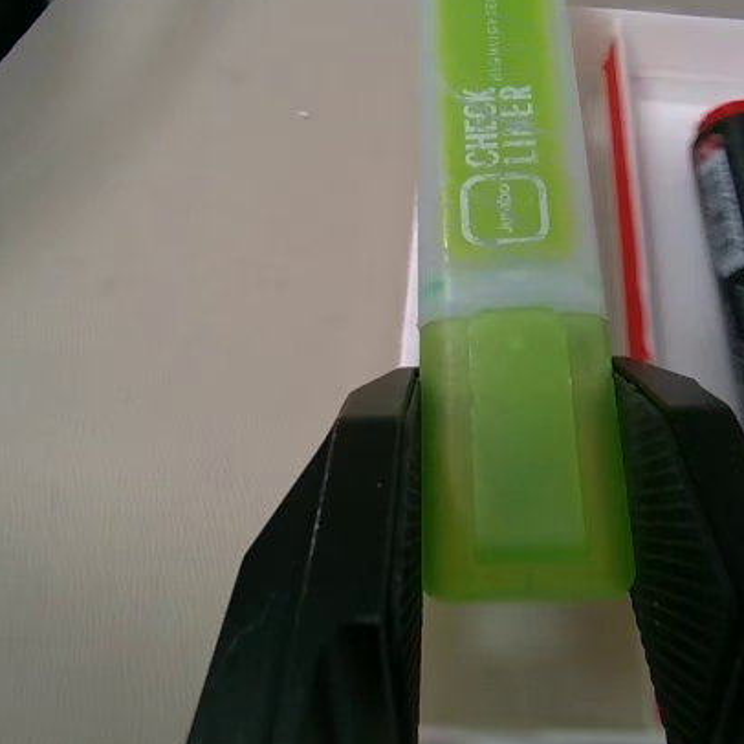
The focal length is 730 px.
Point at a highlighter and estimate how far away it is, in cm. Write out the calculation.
Position in the image: (512, 253)
Opposite edges: (419, 260), (599, 258)
Apparent size = √((599 − 419)² + (260 − 258)²) = 180 px
Real size ≈ 2.4 cm
Depth = focal length × real size ÷ apparent size = 730 × 2.4 ÷ 180 = 9.7 cm
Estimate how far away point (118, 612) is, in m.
0.116
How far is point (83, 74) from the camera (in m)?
0.172
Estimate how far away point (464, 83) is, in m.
0.110
